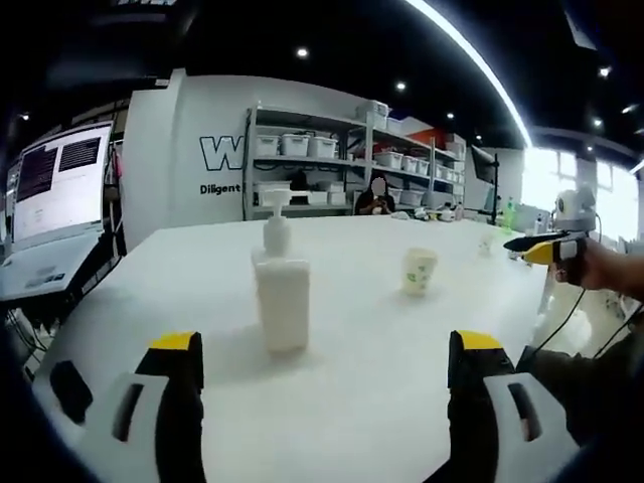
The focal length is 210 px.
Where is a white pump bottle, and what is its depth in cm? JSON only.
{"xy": [283, 276], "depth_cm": 21.0}
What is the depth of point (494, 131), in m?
3.58
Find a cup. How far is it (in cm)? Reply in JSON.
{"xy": [421, 261], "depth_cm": 36.3}
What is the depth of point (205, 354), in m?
0.22
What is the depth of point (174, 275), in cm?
42.7
